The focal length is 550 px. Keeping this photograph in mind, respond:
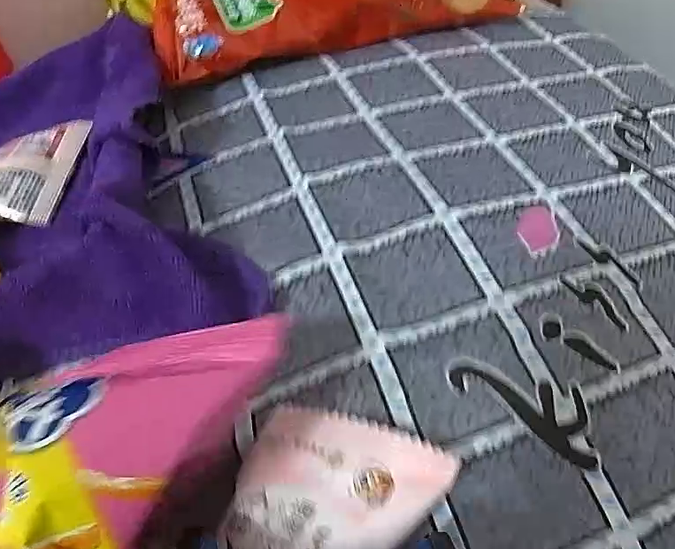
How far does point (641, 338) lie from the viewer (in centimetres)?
14.6

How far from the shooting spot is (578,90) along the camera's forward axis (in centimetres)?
24.0

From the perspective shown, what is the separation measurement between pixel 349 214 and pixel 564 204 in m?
0.078

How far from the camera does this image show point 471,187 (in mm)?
196

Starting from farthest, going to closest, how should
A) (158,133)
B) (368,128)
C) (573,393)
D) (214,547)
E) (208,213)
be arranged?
(158,133), (368,128), (208,213), (573,393), (214,547)

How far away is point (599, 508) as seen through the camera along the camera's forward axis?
0.380ft

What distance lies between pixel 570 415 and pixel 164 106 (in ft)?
0.776

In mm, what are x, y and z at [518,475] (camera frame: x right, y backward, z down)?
(47, -125, 49)

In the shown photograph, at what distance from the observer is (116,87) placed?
0.736 feet

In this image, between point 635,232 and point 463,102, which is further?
point 463,102

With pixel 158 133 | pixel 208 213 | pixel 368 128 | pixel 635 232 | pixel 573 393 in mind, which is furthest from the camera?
pixel 158 133

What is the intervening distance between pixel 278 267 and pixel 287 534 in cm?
9.5

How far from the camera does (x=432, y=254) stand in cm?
17.6

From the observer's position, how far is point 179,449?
0.318 ft

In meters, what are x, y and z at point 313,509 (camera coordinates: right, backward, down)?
(-0.005, -0.108, 0.049)

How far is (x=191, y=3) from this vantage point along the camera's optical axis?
0.256 m

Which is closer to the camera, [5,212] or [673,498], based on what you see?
[673,498]

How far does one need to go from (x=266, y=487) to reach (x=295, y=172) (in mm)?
132

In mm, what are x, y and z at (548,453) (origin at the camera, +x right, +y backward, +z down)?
(55, -128, 44)

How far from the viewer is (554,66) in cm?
25.6

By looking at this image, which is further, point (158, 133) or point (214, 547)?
point (158, 133)

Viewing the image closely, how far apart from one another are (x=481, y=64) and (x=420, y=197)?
0.372ft

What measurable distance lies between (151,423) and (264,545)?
0.116 ft
